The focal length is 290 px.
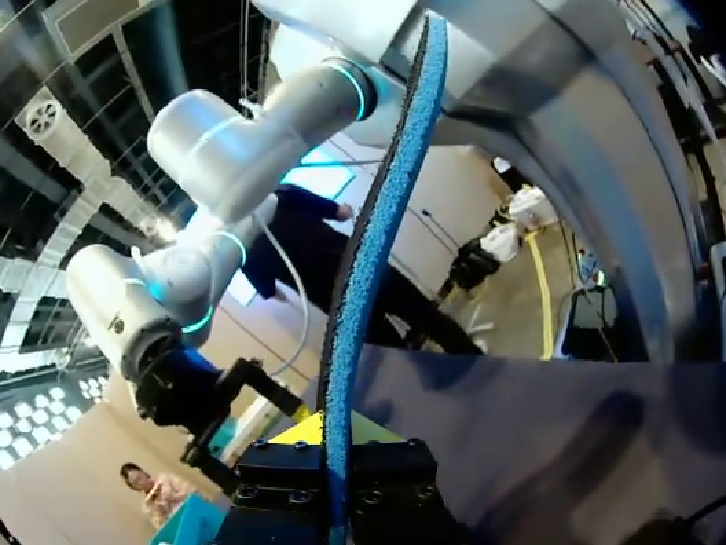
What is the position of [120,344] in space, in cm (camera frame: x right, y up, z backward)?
(-24.0, -6.6, -20.8)

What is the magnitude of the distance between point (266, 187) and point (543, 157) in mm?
451

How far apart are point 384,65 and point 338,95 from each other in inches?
3.37

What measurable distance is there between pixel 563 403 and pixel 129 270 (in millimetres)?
510

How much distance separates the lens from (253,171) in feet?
1.003

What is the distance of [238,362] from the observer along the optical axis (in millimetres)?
249

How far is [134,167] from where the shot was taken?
3.800 m

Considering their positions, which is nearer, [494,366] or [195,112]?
[195,112]

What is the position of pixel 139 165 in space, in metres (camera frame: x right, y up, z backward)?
(-3.912, 2.057, -3.827)

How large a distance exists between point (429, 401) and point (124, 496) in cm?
256.7

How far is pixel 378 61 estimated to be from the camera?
0.877 feet

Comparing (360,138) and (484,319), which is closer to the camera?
(360,138)

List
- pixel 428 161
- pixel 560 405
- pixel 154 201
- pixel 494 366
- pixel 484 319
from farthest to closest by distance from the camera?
pixel 154 201, pixel 428 161, pixel 484 319, pixel 494 366, pixel 560 405

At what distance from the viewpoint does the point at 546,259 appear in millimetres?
1640

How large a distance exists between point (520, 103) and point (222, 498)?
1.288 meters

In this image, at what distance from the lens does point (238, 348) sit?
205.9 cm

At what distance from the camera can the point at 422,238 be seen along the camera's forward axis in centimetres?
242.8

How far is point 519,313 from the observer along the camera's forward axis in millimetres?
1527

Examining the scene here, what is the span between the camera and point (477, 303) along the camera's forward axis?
2.013 meters

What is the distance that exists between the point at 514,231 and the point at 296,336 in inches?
75.01

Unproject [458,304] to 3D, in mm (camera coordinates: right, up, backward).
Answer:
(765, -245, -2227)

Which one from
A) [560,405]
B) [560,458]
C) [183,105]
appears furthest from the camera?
[183,105]

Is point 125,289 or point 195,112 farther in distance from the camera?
point 195,112
